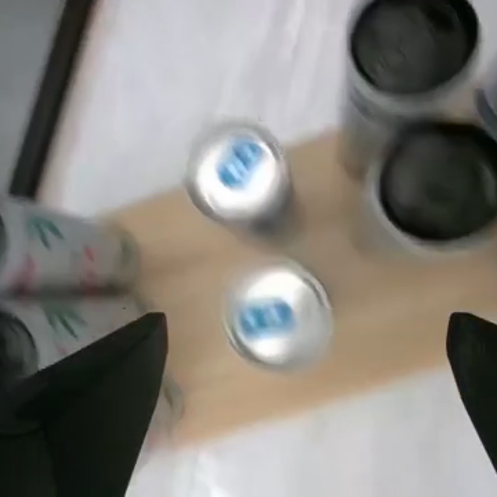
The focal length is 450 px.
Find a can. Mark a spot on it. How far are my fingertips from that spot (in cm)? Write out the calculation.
Where the fingertips would meet: at (303, 331), depth: about 11.0 cm
Can: at (413, 36), depth: about 19.2 cm
Ahead = object depth - fingertip depth = 19.2 - 11.0 = 8.2 cm
Right of the fingertips: about 5.5 cm
Down from the fingertips: about -11.3 cm
Distance = sqrt(ahead^2 + right^2 + down^2) = sqrt(8.2^2 + 5.5^2 + (-11.3)^2) = 15.0 cm
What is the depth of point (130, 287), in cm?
35.0
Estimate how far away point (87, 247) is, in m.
0.276
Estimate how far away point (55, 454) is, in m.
0.061
